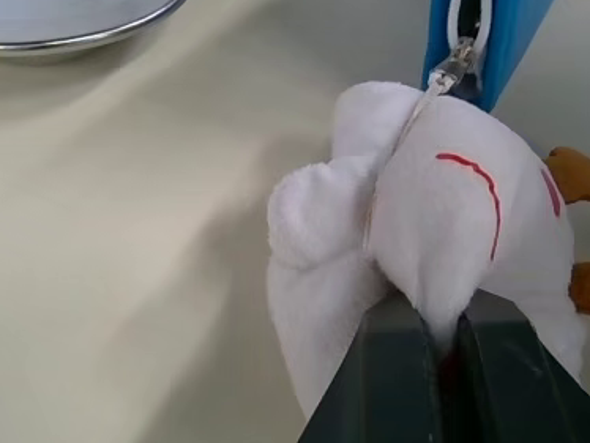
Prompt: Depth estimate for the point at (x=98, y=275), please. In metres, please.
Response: Approximately 0.133 m.

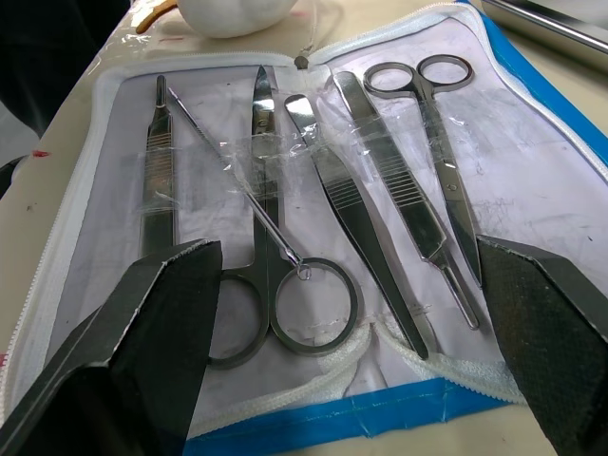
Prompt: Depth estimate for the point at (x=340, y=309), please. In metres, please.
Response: Approximately 0.095 m.

